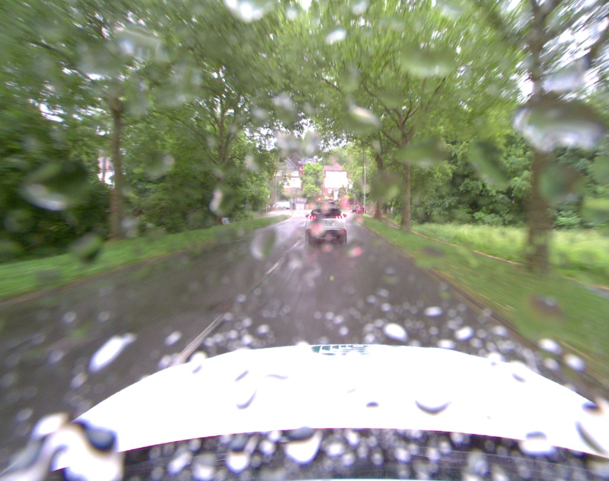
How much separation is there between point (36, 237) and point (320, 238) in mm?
16551

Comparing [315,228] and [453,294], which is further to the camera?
[315,228]

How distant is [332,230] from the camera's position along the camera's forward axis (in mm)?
14517

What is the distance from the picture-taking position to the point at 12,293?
22.1 ft

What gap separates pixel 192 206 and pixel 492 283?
3425 cm

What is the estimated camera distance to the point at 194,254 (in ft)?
47.8

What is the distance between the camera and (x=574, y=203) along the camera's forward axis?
1277 inches

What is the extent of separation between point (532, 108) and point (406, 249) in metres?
5.65

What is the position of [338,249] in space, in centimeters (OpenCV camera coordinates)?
(124, 29, 1270)

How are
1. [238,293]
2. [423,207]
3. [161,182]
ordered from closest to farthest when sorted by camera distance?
[238,293]
[161,182]
[423,207]

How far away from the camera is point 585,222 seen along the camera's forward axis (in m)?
29.9

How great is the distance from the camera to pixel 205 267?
378 inches

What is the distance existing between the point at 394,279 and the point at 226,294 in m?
3.35

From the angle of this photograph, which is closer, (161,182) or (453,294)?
(453,294)

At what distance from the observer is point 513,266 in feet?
26.4

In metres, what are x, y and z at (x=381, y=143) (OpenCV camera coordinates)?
(7.70, -9.56, 34.91)

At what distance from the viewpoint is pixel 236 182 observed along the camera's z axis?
42.4 meters

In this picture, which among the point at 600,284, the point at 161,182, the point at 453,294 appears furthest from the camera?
the point at 161,182

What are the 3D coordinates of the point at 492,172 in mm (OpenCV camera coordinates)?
(23637, -8408, 43286)

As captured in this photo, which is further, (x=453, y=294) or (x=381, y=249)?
(x=381, y=249)

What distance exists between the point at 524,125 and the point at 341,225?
37.9 metres

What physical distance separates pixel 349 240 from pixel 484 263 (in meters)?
6.40

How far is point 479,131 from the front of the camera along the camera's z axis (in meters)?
17.7
